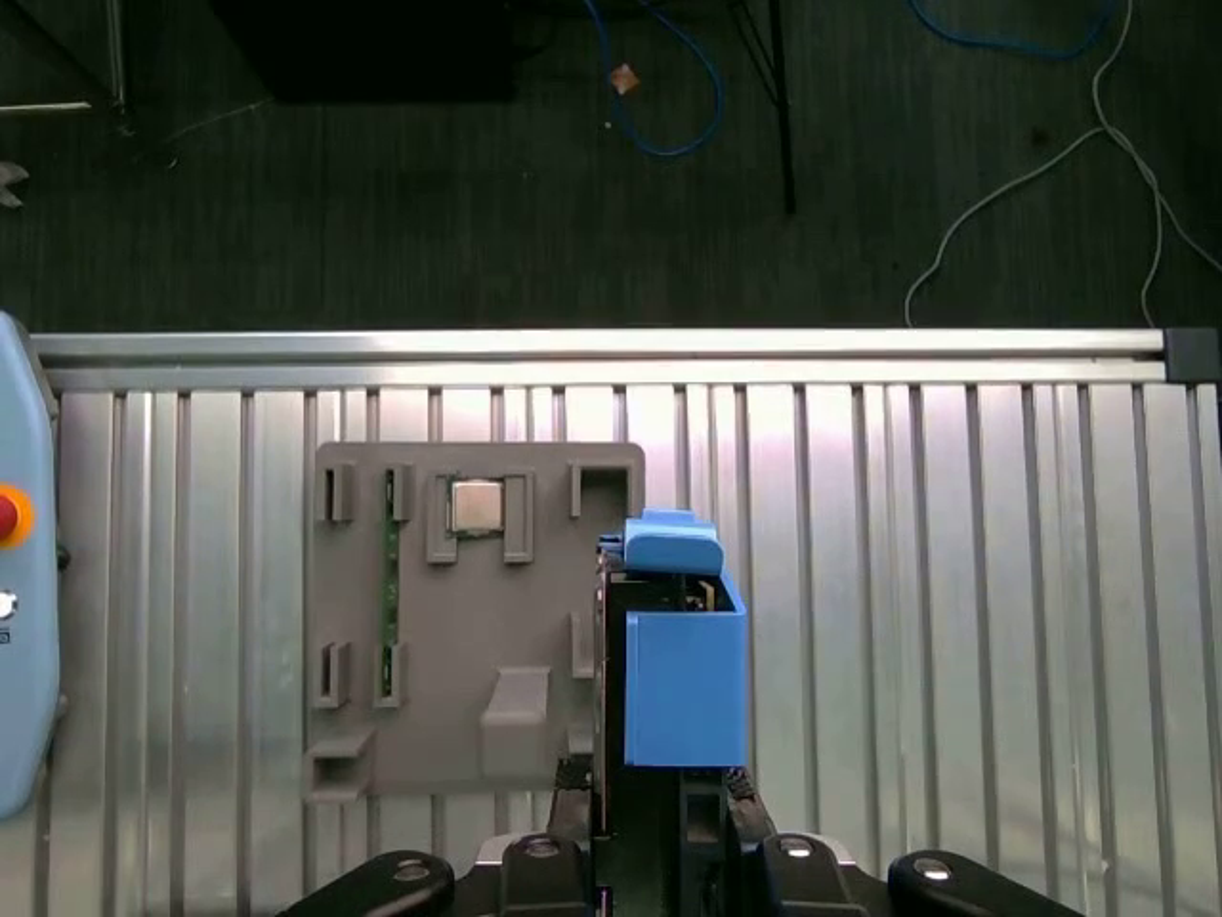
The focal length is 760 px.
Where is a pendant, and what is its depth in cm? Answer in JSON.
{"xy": [21, 631], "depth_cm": 42.2}
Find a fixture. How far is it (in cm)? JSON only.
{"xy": [440, 650], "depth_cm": 46.7}
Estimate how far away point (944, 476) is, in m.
0.504
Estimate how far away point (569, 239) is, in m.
1.331
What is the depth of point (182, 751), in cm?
46.1
